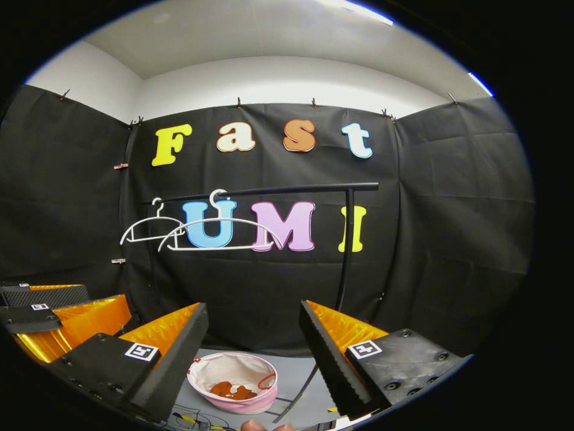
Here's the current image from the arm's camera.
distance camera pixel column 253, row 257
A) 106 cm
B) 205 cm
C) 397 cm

A

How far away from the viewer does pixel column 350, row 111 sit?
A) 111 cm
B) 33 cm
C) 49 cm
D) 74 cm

A

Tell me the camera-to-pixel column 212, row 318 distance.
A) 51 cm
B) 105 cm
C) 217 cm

B

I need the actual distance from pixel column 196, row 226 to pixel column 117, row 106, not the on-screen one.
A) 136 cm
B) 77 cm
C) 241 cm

A

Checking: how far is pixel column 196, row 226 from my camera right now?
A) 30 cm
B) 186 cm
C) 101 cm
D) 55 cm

C

